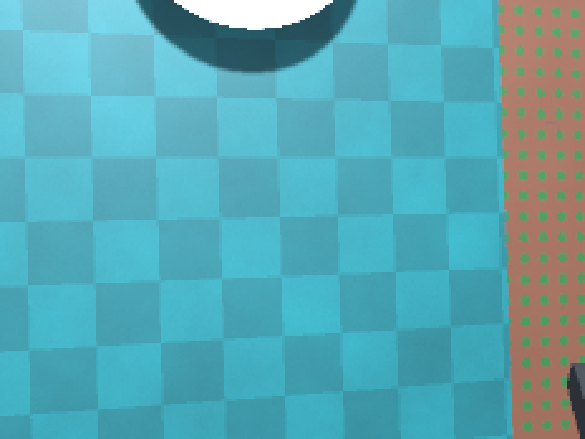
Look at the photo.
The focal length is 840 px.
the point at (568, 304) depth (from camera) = 0.353m
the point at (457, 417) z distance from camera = 0.340m
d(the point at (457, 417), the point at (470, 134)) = 0.118m
